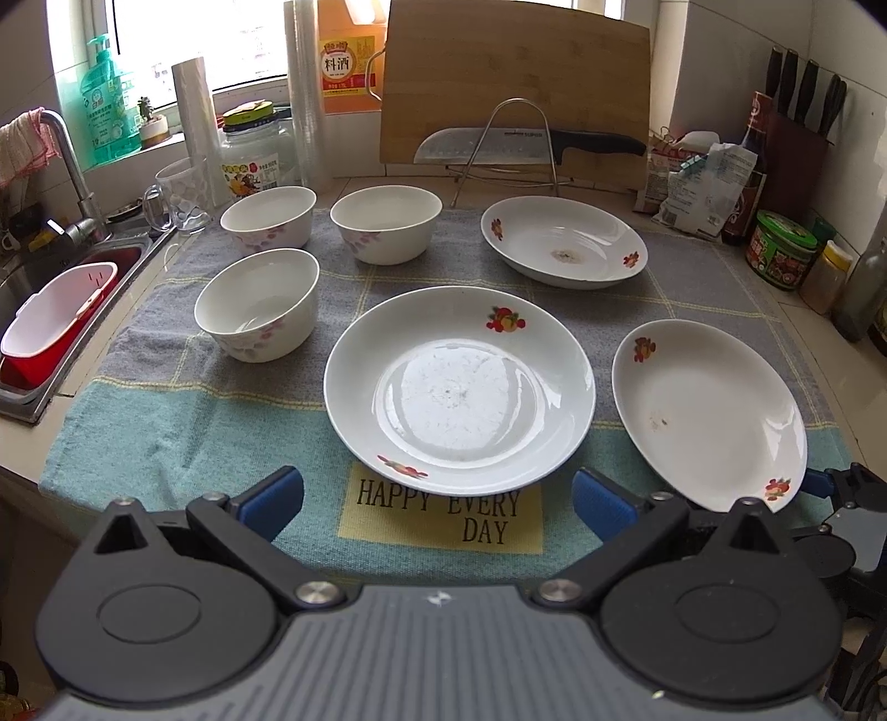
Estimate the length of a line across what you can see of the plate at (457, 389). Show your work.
Physical span ≈ 17.9 cm
Opposite edges: (324, 391), (595, 391)
Apparent span = 595 - 324 = 271 px
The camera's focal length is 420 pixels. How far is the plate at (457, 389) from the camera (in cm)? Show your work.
Depth = focal length × physical span / apparent span = 420 × 17.9 / 271 = 27.7 cm
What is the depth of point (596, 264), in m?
0.411
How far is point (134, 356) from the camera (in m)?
0.326
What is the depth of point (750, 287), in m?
0.412
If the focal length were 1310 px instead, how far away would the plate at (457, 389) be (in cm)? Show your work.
Depth = focal length × physical span / apparent span = 1310 × 17.9 / 271 = 86.5 cm
